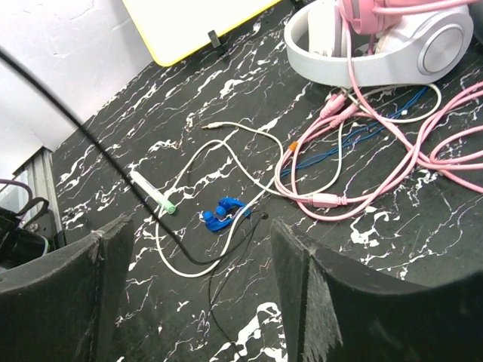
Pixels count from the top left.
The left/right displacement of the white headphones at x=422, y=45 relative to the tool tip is 202 mm right.
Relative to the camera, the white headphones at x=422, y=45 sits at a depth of 302 mm.
